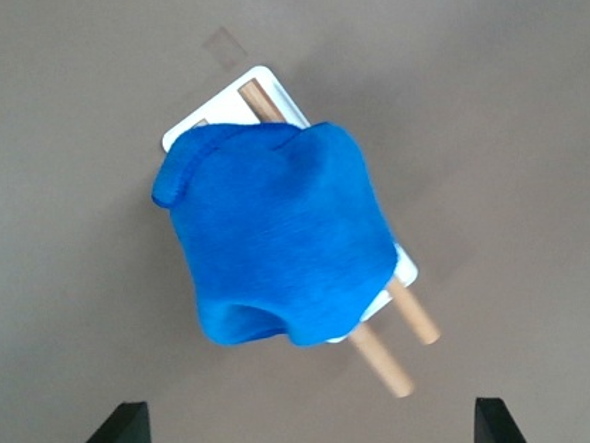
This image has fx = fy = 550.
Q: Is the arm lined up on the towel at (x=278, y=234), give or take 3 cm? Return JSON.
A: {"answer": false}
